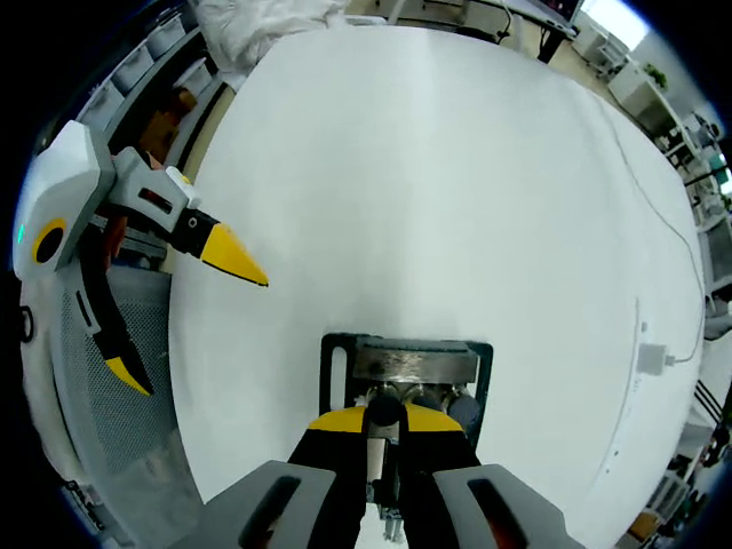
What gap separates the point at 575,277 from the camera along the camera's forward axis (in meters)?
0.188

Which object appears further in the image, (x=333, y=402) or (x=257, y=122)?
(x=257, y=122)

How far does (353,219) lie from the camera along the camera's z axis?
19.2 centimetres

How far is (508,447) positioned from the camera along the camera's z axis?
0.576 ft

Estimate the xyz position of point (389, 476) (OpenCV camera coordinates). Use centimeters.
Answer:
(0.9, 14.1, 14.6)

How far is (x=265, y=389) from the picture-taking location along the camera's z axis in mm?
181

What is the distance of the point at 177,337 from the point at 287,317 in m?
0.137

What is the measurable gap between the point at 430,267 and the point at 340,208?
89 mm

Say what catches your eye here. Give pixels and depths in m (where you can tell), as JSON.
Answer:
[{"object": "small rubber stopper", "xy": [383, 411], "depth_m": 0.109}, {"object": "charger", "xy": [652, 359]}]

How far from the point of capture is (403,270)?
0.189 m

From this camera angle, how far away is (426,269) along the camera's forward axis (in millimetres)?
189

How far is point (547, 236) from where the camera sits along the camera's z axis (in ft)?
0.627

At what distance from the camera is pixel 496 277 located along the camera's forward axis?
0.188 metres

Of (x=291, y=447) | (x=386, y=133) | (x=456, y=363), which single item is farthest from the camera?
(x=386, y=133)

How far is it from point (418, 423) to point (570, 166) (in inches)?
12.69

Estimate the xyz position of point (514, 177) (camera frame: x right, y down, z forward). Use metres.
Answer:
(0.136, -0.113, 0.196)

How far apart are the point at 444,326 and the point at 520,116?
0.907ft

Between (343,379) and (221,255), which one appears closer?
(221,255)
